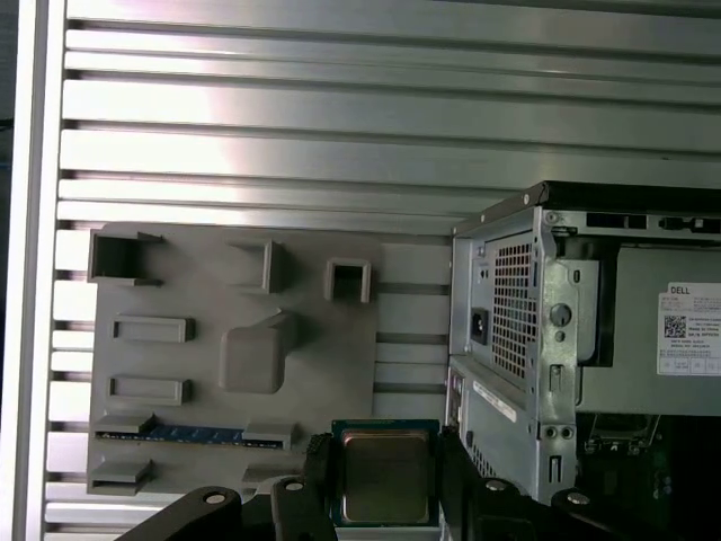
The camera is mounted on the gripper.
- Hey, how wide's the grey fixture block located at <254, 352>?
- Edge to edge, the grey fixture block located at <254, 352> spans 3 cm.
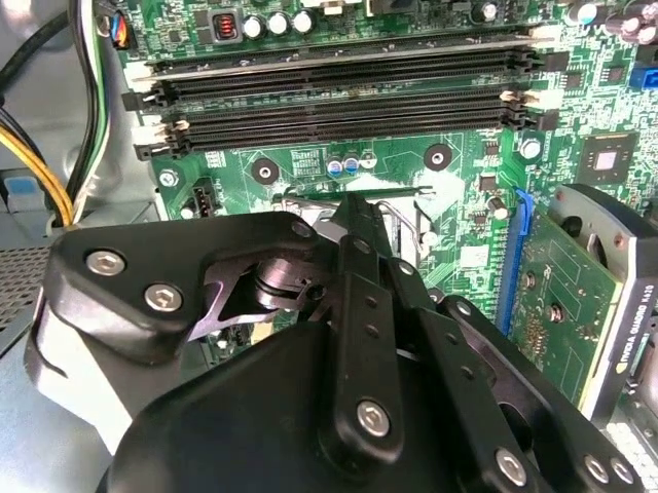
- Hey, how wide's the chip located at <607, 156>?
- Edge to edge, the chip located at <607, 156> spans 2 cm.
